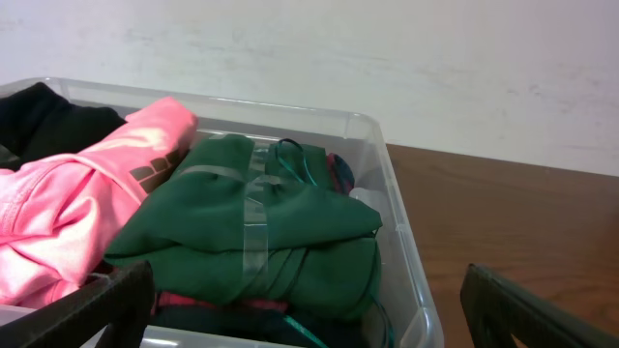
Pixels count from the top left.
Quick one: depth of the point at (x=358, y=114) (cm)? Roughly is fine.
34
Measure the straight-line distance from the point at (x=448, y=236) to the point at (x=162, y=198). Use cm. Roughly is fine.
34
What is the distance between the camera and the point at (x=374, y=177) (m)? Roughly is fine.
0.25
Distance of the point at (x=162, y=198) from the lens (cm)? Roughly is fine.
18
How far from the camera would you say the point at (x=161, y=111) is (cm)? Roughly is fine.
28
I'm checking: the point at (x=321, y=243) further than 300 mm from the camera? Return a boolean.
False
